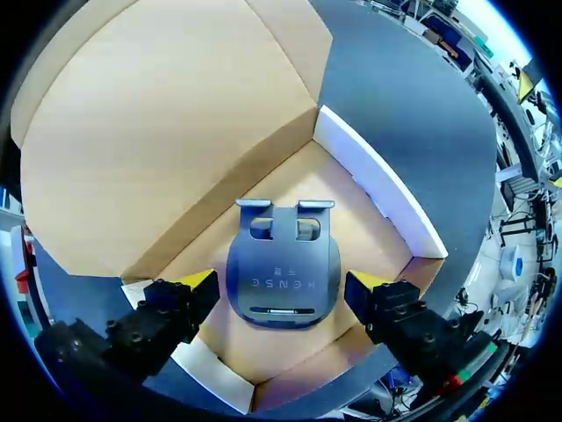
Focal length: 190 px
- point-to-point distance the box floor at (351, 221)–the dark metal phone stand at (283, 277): 65 mm
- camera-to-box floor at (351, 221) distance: 132 mm
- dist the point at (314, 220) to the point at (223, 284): 81 mm
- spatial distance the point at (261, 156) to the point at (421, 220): 112 mm
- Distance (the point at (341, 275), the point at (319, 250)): 34 mm
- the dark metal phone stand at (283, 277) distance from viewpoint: 107 mm
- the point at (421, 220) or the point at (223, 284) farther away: the point at (223, 284)
